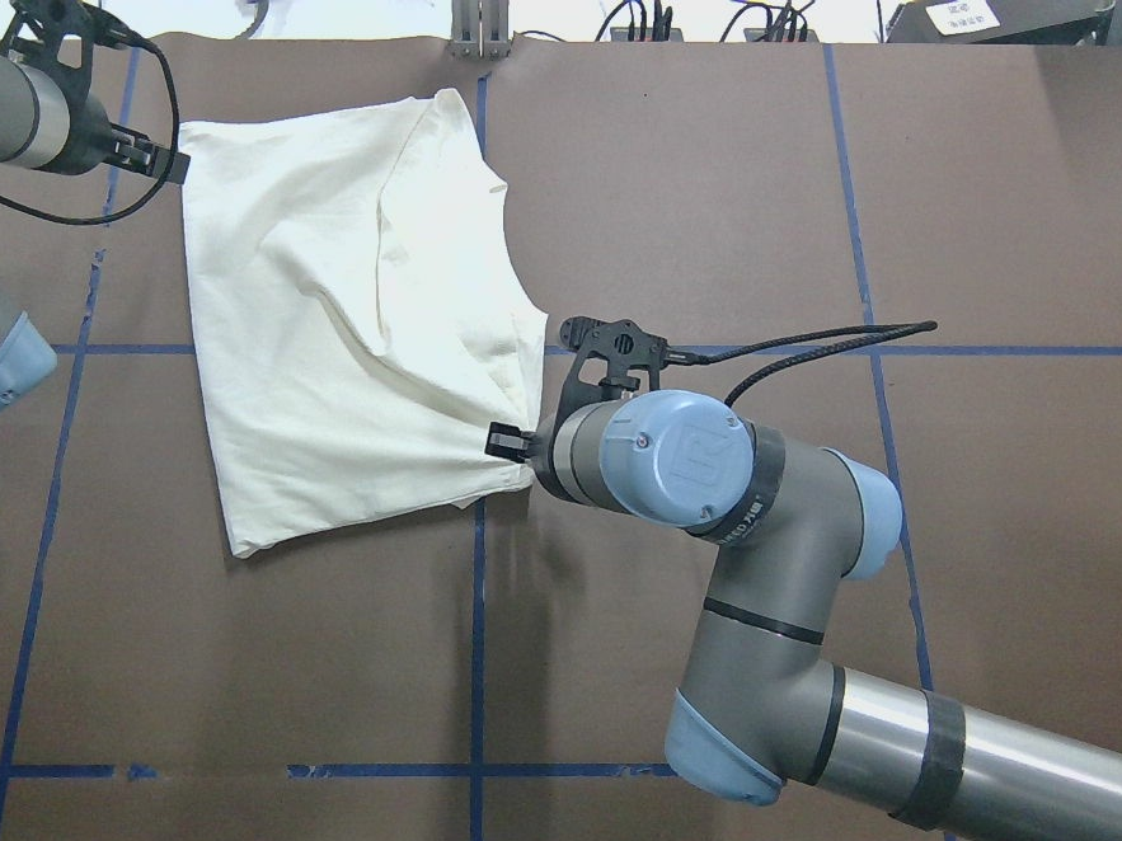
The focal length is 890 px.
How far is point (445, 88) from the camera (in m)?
1.00
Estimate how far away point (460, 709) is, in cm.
77.3
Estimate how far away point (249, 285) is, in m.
0.90
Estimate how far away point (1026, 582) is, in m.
0.82
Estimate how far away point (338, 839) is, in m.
0.74
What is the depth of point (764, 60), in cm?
103.4
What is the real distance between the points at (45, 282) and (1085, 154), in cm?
113.6
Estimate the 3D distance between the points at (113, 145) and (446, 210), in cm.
33.3
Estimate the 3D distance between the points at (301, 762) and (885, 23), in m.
1.16
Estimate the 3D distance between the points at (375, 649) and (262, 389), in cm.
27.3
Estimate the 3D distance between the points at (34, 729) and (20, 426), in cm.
28.9
